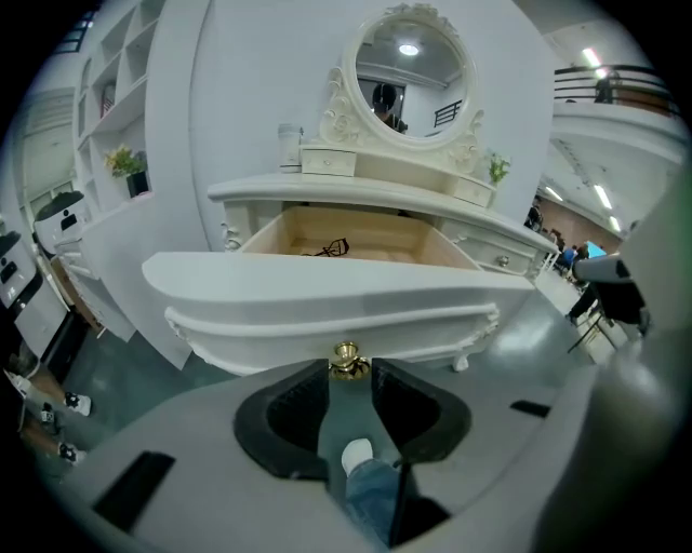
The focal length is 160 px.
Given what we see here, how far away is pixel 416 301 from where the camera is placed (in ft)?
0.363

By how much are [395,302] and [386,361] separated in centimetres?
3.9

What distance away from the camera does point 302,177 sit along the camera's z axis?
14.81 inches

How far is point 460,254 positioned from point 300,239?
32.4cm

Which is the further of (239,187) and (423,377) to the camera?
(239,187)

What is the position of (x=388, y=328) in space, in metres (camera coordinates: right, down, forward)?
(0.030, 0.038, 0.115)

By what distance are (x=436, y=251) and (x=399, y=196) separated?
0.129 meters

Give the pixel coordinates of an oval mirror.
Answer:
[407, 65]

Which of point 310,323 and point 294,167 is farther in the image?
point 294,167

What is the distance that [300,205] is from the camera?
1.056ft

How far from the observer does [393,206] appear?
0.895 ft

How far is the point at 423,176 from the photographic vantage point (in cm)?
54.8

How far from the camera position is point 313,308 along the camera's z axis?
0.101 metres

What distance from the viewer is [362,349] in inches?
4.75

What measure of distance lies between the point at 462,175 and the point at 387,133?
0.314 metres

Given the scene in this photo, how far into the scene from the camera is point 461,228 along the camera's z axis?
31.0cm

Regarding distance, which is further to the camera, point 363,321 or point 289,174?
point 289,174

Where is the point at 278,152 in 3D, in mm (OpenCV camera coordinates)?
(-255, -452, 476)

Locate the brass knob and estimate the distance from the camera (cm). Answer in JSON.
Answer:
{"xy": [347, 360], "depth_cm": 11.4}
